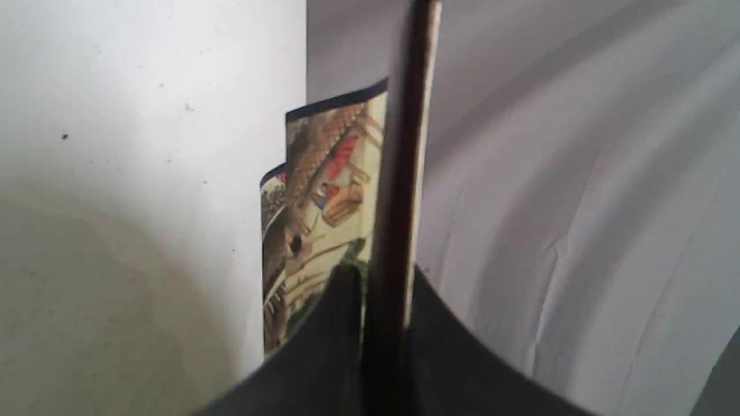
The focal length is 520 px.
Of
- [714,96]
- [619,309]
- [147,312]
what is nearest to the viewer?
[147,312]

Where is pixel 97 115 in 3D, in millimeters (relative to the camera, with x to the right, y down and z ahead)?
(-96, -22, 188)

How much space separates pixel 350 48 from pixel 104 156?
973mm

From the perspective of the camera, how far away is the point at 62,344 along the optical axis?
18.8 cm

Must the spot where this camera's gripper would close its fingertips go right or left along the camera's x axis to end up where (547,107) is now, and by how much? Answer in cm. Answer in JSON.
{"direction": "right", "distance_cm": 40.7}

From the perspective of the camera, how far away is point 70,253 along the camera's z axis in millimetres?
186

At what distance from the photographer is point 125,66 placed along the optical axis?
0.199 m

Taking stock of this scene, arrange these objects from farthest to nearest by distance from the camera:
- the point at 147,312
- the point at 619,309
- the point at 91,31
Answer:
the point at 619,309 → the point at 147,312 → the point at 91,31

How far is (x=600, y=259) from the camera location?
4.207 ft

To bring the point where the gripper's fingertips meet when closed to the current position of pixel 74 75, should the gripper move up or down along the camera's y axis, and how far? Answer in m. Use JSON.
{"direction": "up", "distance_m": 0.063}

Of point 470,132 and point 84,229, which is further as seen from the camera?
point 470,132

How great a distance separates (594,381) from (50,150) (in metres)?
1.549

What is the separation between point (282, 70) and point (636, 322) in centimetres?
132.0

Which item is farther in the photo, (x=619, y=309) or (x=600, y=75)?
(x=619, y=309)

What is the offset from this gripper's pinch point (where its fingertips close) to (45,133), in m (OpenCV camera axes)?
(-0.103, -0.044, 0.046)

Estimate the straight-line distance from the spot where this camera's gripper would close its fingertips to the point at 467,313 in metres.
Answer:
1.367

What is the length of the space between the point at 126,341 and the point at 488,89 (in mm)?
1058

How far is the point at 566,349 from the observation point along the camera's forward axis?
139.3 centimetres

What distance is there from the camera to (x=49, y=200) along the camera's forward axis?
0.173 metres

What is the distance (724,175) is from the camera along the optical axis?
117.3cm

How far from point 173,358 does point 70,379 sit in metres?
0.075

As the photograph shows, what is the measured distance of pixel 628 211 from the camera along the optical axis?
1.226 meters

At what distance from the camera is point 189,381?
288 mm

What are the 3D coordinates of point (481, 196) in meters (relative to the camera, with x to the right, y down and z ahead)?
(0.289, 0.047, 1.284)

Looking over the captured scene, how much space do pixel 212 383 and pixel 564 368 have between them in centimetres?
132.6

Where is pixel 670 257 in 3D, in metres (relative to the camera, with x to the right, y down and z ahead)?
(0.741, 0.194, 1.267)

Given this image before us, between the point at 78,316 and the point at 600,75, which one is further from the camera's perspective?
the point at 600,75
